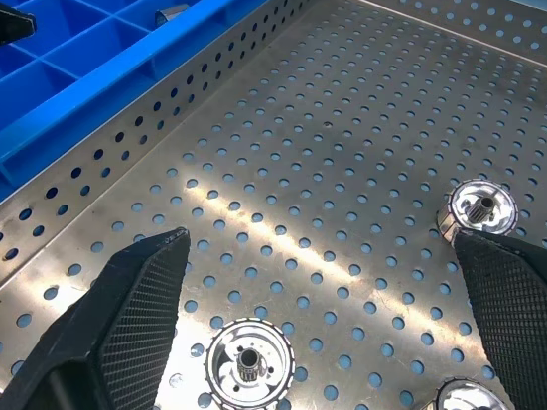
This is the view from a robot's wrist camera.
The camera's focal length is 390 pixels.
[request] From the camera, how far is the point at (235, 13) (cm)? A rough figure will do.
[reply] 28 cm
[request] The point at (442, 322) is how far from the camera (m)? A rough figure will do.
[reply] 0.22 m
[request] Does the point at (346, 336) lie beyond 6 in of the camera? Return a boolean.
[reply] true
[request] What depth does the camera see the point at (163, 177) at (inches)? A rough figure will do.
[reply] 10 in
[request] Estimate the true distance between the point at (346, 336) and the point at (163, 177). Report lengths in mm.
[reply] 148 mm
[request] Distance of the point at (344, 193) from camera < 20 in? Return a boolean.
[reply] true
